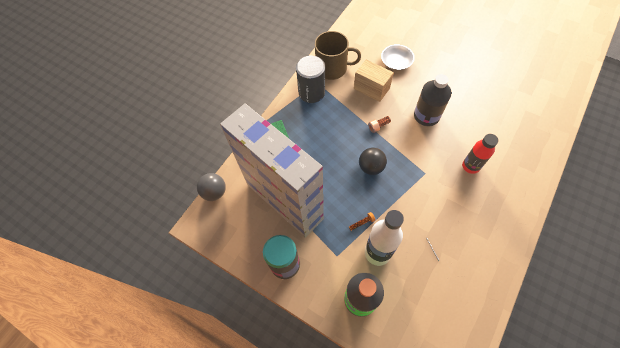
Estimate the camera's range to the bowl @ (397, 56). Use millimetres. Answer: around 1090 mm
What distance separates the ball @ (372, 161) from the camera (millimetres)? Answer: around 878 mm
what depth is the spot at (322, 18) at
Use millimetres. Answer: around 2190 mm
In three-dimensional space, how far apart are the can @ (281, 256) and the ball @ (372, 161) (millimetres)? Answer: around 313 mm
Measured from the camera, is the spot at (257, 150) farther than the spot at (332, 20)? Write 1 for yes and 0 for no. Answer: 0
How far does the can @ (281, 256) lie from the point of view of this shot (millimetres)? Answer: around 729 mm
